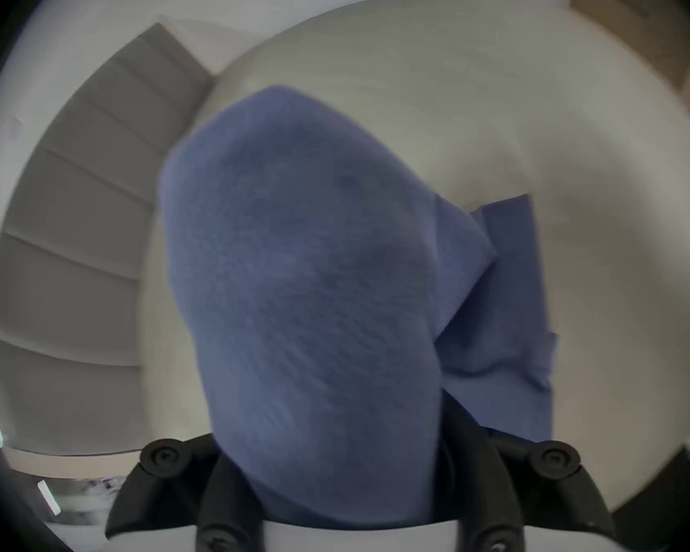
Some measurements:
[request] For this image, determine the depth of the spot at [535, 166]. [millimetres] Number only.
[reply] 133
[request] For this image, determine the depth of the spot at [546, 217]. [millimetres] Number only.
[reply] 125
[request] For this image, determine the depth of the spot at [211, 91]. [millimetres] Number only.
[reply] 489
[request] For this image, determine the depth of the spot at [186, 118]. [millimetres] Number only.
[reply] 477
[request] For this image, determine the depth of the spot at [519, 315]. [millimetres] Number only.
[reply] 128
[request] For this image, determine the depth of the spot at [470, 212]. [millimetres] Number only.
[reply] 150
